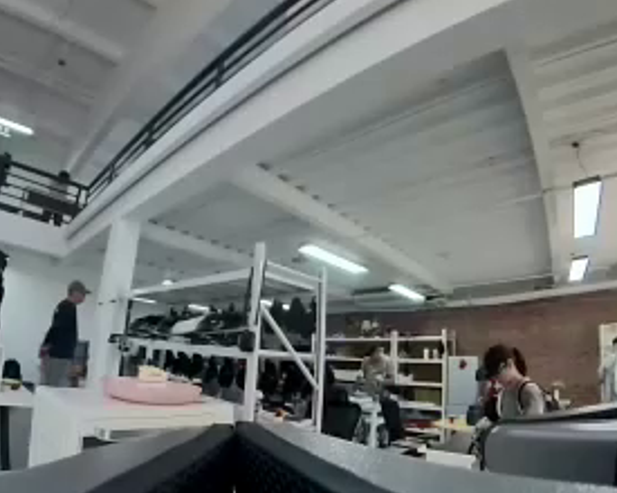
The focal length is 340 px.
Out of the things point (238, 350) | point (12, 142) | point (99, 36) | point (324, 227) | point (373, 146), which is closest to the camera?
point (238, 350)

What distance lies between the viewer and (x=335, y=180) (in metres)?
2.957

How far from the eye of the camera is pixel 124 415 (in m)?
0.553

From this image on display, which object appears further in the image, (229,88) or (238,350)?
(229,88)

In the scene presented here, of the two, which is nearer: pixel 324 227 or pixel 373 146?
pixel 373 146

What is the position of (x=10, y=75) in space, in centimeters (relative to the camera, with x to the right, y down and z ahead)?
(-541.7, -335.5, 442.8)

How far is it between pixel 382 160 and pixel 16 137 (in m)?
7.661

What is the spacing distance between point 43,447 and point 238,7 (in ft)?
14.071

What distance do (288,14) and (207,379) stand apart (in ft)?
10.268

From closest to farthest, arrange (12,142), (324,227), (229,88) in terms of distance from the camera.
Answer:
(229,88), (324,227), (12,142)

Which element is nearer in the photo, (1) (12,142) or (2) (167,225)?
(2) (167,225)

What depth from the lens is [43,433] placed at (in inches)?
20.81

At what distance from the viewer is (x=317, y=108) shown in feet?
5.638

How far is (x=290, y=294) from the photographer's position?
2464 mm

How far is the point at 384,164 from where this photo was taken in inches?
107.70

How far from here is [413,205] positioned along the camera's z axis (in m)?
3.400

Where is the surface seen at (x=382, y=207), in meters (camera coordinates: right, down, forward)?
(0.746, -0.392, 3.446)

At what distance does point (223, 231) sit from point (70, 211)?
2783 mm

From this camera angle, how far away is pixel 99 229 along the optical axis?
3.339 metres

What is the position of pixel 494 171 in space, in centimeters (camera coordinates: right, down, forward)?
(158.9, -62.7, 278.4)

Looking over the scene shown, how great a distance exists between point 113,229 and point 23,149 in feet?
17.719

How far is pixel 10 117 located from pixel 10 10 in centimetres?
276.4

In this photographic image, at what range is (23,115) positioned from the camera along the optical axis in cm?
541.2
